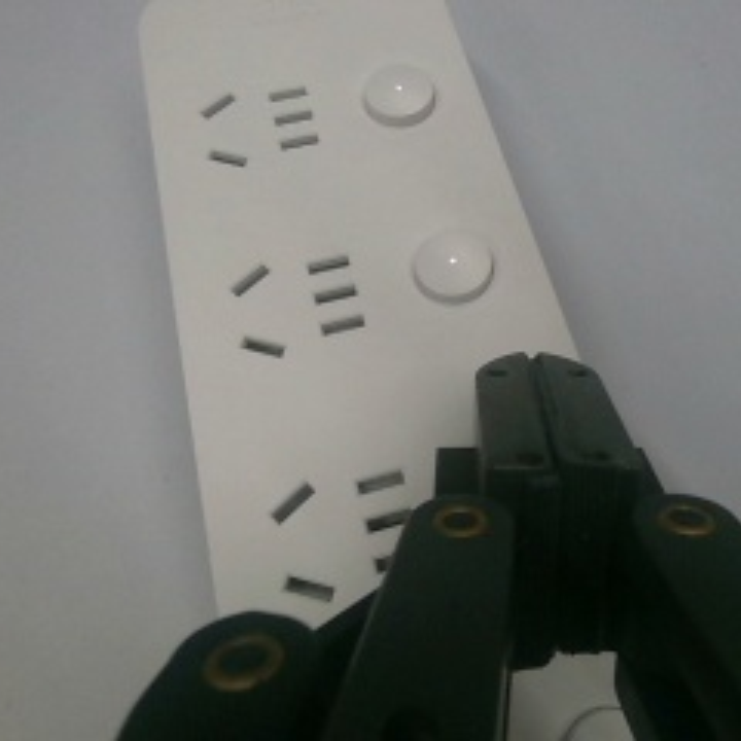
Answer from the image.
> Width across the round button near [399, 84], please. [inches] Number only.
0.5
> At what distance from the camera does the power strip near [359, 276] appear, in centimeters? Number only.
12.2
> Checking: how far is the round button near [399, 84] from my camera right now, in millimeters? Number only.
137
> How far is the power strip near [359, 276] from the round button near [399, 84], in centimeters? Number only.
4.4
